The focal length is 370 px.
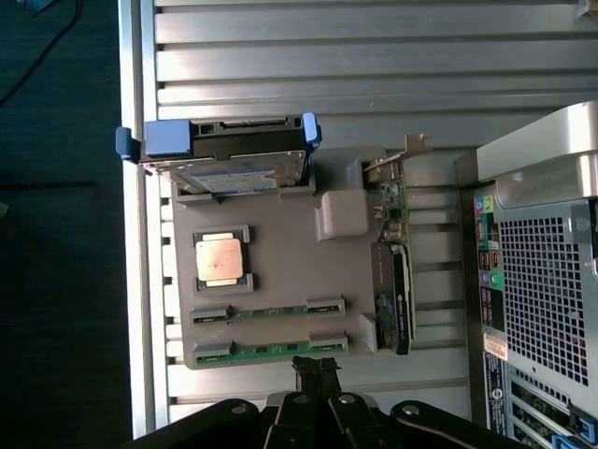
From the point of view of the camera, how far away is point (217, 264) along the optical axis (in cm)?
34.8

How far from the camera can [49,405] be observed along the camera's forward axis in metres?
1.169

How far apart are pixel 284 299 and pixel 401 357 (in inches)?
5.27

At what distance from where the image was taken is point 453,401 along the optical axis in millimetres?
372

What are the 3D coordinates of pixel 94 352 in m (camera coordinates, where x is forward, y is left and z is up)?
(1.176, 0.656, -0.398)

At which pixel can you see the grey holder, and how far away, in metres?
(279, 248), 0.364 metres

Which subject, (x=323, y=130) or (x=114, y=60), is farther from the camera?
(x=114, y=60)

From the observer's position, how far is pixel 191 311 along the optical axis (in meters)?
0.361

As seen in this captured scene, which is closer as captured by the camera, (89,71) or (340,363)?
(340,363)

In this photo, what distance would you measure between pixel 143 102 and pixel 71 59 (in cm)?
114.3

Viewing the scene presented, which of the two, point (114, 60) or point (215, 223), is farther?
point (114, 60)

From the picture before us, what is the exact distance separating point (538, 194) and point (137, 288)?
0.365 m

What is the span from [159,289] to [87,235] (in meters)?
0.994

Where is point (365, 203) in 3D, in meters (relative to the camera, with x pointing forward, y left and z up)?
(0.230, -0.042, 0.016)

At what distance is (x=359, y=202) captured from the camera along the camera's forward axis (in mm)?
230

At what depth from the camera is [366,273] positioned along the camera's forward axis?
363 mm

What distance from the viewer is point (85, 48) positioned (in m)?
1.237

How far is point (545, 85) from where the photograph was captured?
0.391 metres

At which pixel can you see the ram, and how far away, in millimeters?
(266, 351), 348 millimeters
